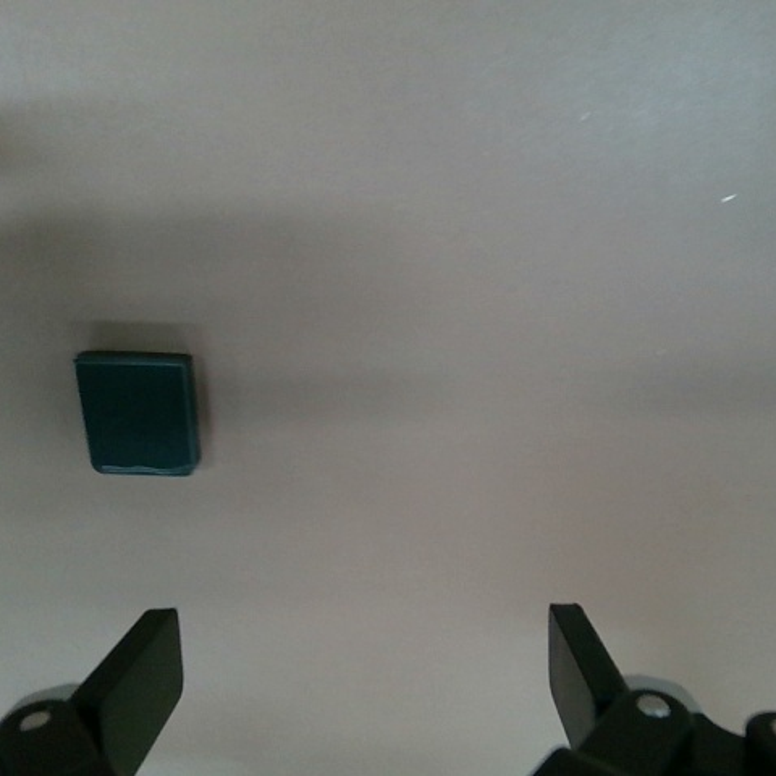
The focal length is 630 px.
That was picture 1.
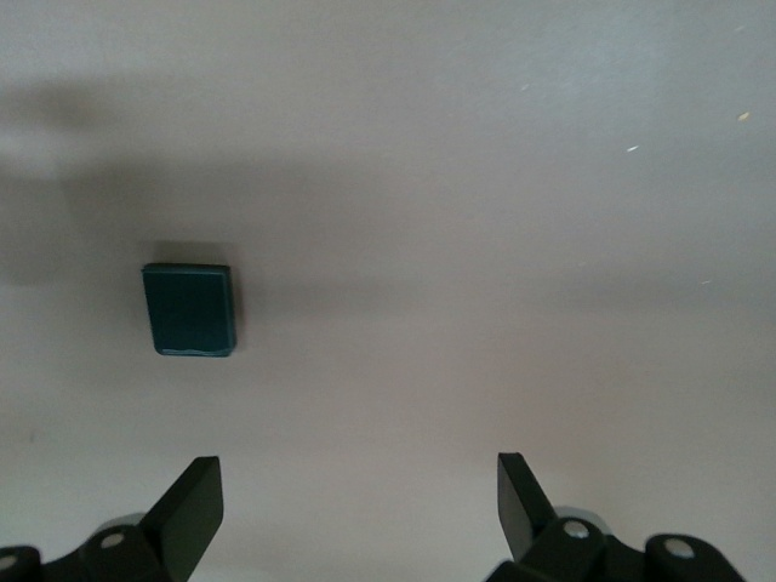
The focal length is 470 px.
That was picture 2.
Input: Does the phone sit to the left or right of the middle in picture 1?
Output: Left
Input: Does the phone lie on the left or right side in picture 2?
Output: Left
